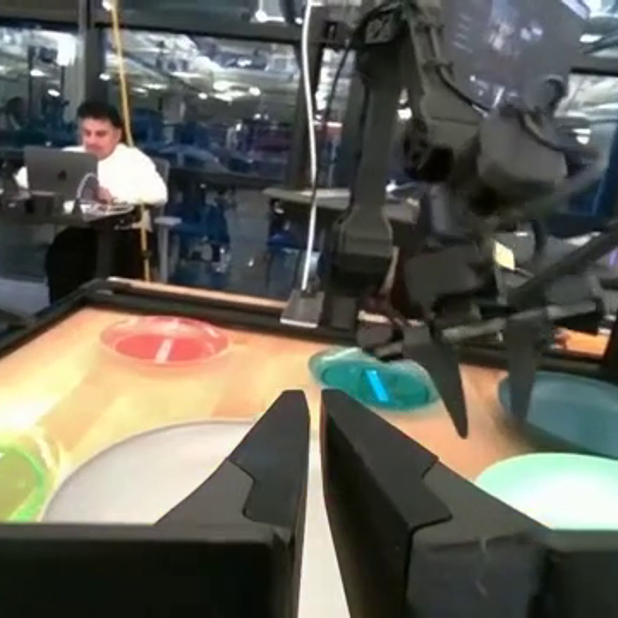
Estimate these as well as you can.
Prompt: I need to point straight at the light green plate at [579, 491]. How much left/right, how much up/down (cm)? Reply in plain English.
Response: To center the light green plate at [579, 491] on the tool axis, the gripper moves 22.7 cm to the right and 20.7 cm down.

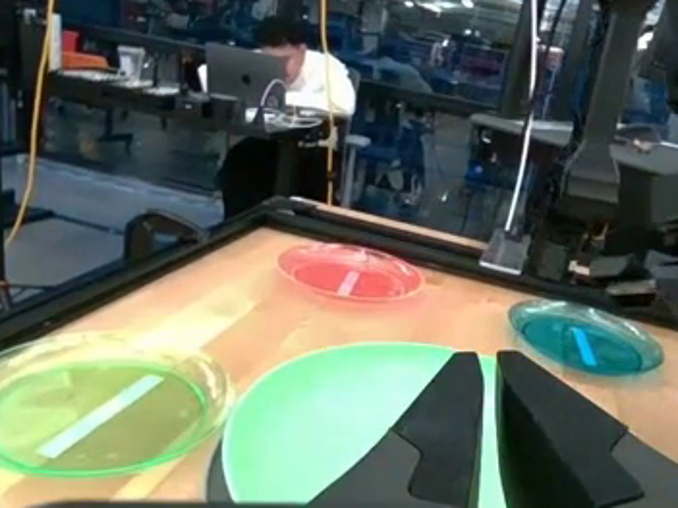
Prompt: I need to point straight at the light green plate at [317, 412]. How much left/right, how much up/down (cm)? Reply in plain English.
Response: To center the light green plate at [317, 412] on the tool axis, the gripper moves 7.5 cm to the left and 15.4 cm down.

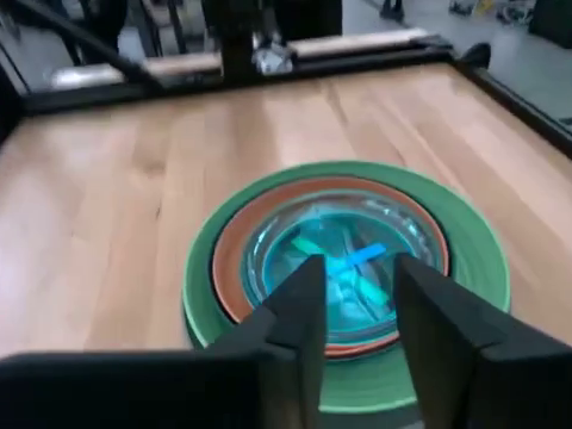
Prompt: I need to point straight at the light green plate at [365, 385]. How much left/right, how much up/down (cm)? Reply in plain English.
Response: To center the light green plate at [365, 385] on the tool axis, the gripper moves 1.7 cm to the right and 12.1 cm down.

